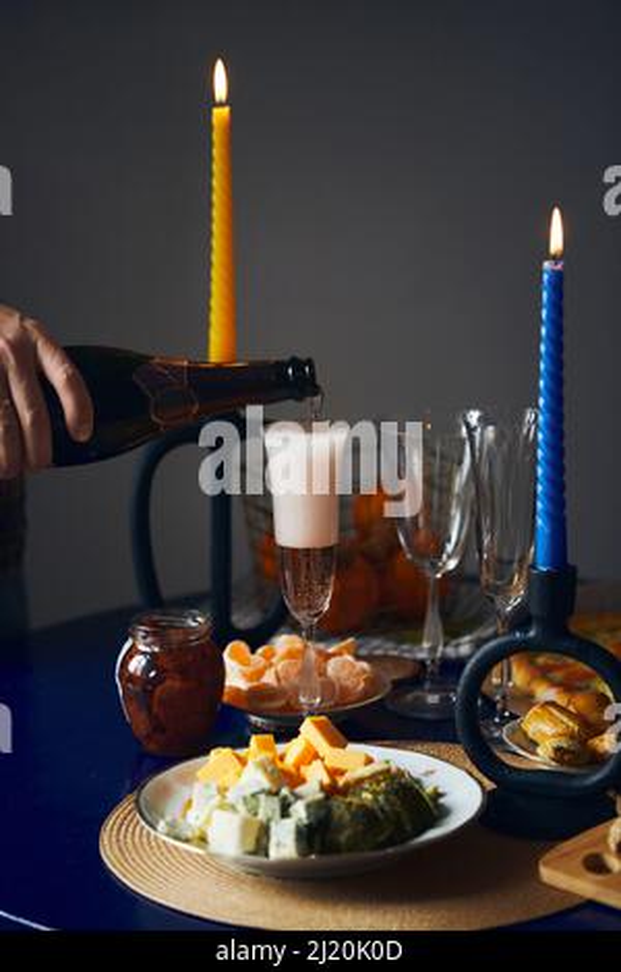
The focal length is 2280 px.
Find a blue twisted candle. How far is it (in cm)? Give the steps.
Pixel: (551, 416)
Endpoints: (547, 569), (555, 209)
Span in the image = √((555 − 547)² + (569 − 209)²) = 360 px
Physical span ≈ 25.0 cm
Depth = focal length × physical span / span in the image = 2280 × 25.0 / 360 = 158.3 cm
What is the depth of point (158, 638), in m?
1.853
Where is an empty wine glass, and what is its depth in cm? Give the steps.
Pixel: (501, 524)
Endpoints: (497, 739), (501, 412)
Span in the image = √((501 − 497)² + (739 − 412)²) = 327 px
Physical span ≈ 26.5 cm
Depth = focal length × physical span / span in the image = 2280 × 26.5 / 327 = 184.8 cm
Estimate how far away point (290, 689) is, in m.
1.914
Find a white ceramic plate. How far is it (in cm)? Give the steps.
Pixel: (323, 865)
Endpoints: (145, 824), (481, 807)
Span in the image = √((481 − 145)² + (824 − 807)²) = 336 px
Physical span ≈ 24.2 cm
Depth = focal length × physical span / span in the image = 2280 × 24.2 / 336 = 164.2 cm
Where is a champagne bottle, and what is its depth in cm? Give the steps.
Pixel: (164, 396)
Endpoints: (50, 416), (313, 371)
Span in the image = √((313 − 50)² + (416 − 371)²) = 267 px
Physical span ≈ 23.8 cm
Depth = focal length × physical span / span in the image = 2280 × 23.8 / 267 = 203.2 cm
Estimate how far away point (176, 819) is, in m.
1.593
